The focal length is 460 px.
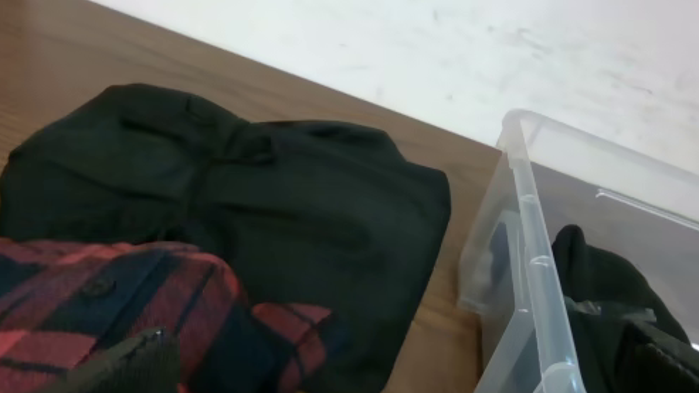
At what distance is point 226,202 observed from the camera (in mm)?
295

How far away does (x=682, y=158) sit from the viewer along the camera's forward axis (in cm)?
54.7

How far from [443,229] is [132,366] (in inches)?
11.41

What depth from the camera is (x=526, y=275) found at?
19.8 cm

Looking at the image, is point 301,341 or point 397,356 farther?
point 397,356

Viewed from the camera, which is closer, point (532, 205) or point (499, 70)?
point (532, 205)

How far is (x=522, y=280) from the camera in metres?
0.206

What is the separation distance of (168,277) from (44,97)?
33.2 centimetres

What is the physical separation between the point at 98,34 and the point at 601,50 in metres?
0.589

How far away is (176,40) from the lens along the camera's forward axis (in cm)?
60.1

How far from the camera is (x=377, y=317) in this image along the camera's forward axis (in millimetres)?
270

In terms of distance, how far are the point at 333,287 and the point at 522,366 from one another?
4.36 inches

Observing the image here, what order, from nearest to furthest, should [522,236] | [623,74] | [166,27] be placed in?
1. [522,236]
2. [623,74]
3. [166,27]

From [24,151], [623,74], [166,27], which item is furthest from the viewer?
[166,27]

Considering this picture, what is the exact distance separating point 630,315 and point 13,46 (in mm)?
606

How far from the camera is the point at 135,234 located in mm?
275

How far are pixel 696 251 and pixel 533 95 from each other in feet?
0.859

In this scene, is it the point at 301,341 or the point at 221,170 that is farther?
the point at 221,170

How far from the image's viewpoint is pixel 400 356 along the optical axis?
0.977ft

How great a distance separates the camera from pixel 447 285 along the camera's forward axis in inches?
14.35

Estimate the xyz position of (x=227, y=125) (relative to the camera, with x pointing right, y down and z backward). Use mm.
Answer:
(-96, -56, -373)

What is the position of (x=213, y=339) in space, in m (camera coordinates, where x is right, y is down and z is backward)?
(-0.051, 0.054, -0.180)

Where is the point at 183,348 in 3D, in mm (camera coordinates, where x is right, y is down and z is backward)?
(-60, 55, -173)
